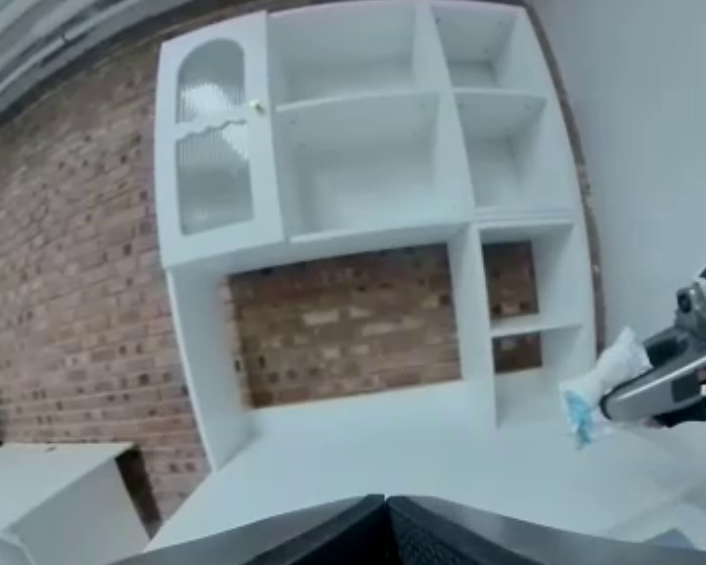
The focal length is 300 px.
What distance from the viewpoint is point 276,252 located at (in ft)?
2.431

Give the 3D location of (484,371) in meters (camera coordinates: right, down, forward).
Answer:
(0.307, 0.201, 0.651)

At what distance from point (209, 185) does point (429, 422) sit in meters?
0.823

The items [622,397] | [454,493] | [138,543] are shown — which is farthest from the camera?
[138,543]

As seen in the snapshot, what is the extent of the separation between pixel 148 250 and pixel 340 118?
788 millimetres

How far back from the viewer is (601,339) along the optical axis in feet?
3.023

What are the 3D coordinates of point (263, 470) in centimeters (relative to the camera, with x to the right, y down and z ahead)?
(-22.2, 43.7, 62.9)

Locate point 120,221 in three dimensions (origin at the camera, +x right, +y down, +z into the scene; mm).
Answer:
(-863, -256, 1032)

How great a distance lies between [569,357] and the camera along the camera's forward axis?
69.5 cm

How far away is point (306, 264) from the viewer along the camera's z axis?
3.226 feet

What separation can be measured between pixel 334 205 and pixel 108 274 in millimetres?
888

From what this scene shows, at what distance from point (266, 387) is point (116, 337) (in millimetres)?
628

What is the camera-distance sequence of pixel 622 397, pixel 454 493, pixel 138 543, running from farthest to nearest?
pixel 138 543 > pixel 454 493 > pixel 622 397

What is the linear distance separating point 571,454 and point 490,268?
63.2 cm

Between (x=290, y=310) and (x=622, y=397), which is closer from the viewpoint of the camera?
(x=622, y=397)

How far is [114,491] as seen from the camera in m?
0.795

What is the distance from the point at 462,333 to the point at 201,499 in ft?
2.568

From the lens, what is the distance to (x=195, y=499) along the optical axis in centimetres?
52.7

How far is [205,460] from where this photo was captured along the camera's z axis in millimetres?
960

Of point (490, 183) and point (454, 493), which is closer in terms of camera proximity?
point (454, 493)

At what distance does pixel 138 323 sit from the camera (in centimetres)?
100.5

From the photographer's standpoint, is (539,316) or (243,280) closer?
(539,316)

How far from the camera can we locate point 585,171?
3.148 feet
